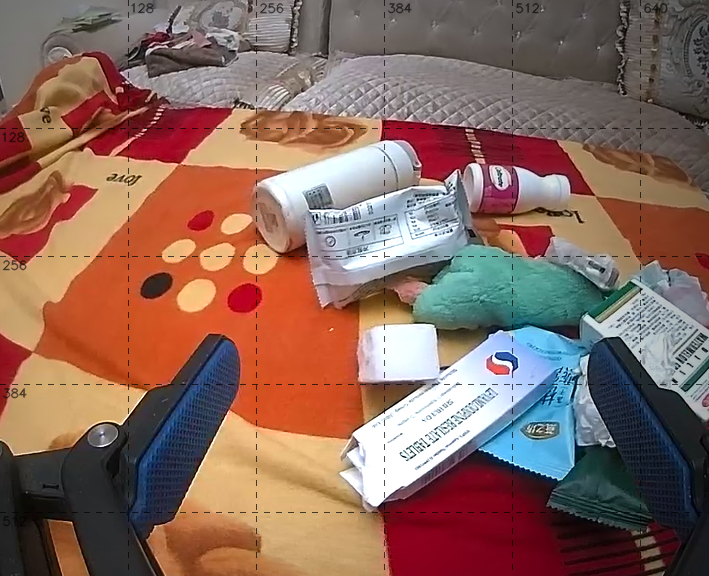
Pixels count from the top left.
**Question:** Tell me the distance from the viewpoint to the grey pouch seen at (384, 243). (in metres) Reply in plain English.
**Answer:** Relative to the camera, the grey pouch seen at (384, 243) sits at a depth of 0.314 metres.

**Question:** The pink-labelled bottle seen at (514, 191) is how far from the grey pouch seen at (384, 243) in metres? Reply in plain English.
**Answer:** The distance separating the grey pouch seen at (384, 243) and the pink-labelled bottle seen at (514, 191) is roughly 0.179 metres.

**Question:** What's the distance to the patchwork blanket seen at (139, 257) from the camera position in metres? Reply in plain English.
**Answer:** Looking through the camera, the patchwork blanket seen at (139, 257) is about 0.389 metres away.

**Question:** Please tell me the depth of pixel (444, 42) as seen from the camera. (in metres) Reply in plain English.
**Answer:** The photo places pixel (444, 42) at a depth of 1.458 metres.

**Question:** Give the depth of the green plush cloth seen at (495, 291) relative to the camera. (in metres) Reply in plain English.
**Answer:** The green plush cloth seen at (495, 291) is at a depth of 0.284 metres.

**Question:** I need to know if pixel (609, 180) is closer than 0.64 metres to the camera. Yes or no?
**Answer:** yes

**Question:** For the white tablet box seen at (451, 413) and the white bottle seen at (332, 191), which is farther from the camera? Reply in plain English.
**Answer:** Ranking the white tablet box seen at (451, 413) and the white bottle seen at (332, 191) by depth, the farther comes out as the white bottle.

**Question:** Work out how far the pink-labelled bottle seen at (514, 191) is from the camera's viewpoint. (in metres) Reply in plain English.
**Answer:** Relative to the camera, the pink-labelled bottle seen at (514, 191) sits at a depth of 0.416 metres.

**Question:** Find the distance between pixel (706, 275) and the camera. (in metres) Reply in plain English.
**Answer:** The distance between the camera and pixel (706, 275) comes out to 0.355 metres.

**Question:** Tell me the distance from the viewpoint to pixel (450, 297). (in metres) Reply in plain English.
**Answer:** The camera sees pixel (450, 297) at a depth of 0.294 metres.

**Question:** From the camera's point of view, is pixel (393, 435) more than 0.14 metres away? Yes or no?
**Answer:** yes

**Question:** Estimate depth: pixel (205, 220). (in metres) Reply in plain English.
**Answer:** Measured from the camera, pixel (205, 220) is 0.435 metres away.

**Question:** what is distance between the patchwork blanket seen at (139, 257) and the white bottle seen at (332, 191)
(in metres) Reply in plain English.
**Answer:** The direct distance between the patchwork blanket seen at (139, 257) and the white bottle seen at (332, 191) works out to 0.189 metres.

